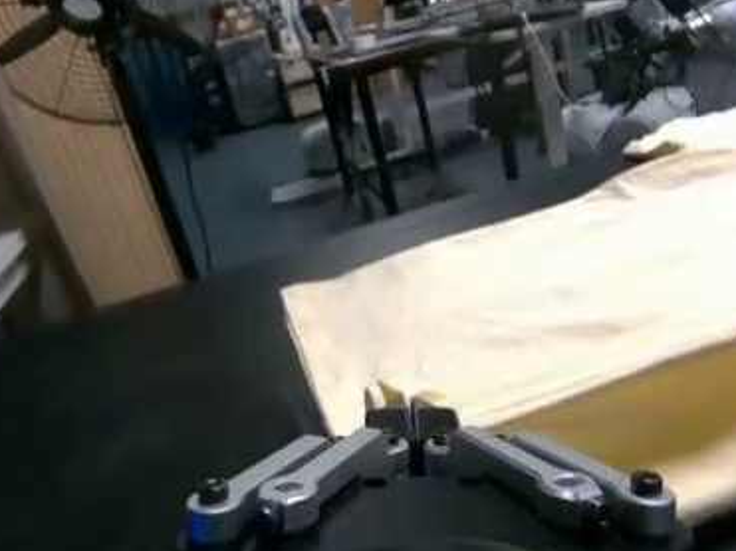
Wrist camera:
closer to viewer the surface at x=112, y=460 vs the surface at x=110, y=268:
the surface at x=112, y=460
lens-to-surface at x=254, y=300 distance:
49 centimeters
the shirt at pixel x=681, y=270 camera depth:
36 centimeters
